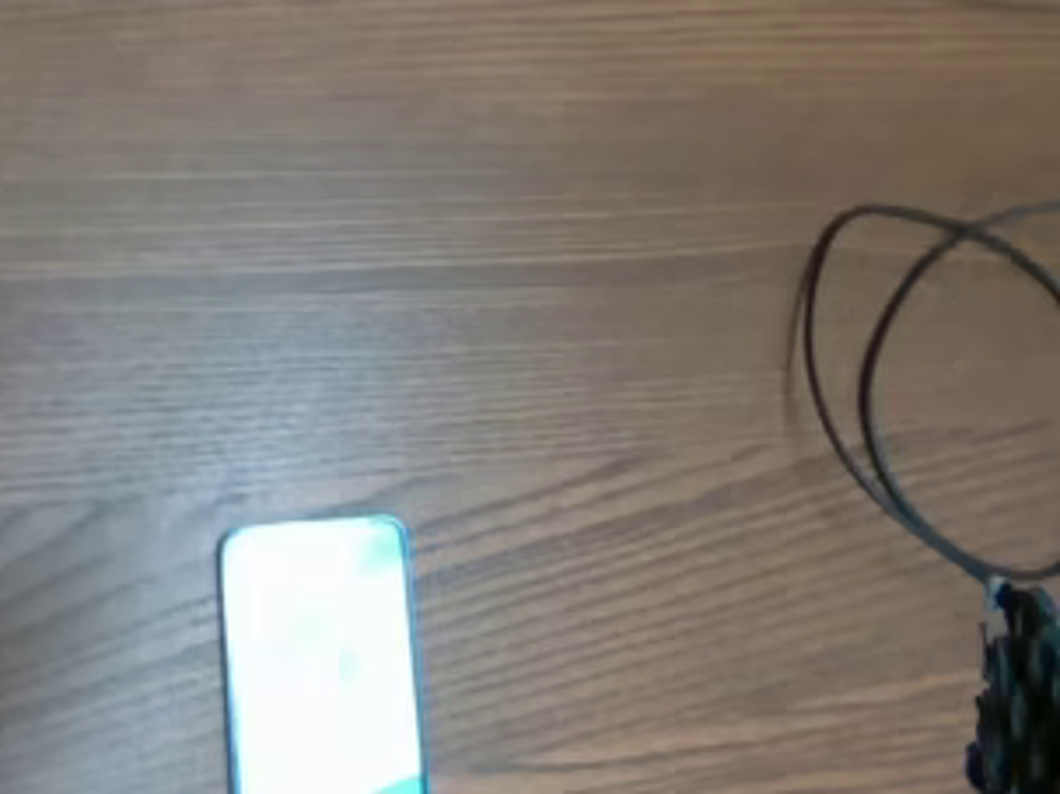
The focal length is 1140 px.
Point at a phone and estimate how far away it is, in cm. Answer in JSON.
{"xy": [316, 575], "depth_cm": 45.7}
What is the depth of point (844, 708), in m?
0.536
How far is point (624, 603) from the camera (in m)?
0.510
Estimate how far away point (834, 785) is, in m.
0.524
